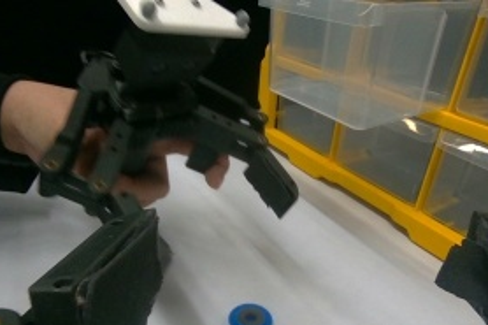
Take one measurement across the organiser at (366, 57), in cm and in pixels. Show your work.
Real span ≈ 15.1 cm
Edges: (271, 65), (459, 65)
Span in the image = 459 - 271 = 188 px
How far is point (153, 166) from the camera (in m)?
0.26
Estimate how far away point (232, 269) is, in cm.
30.4
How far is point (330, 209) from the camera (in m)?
0.40
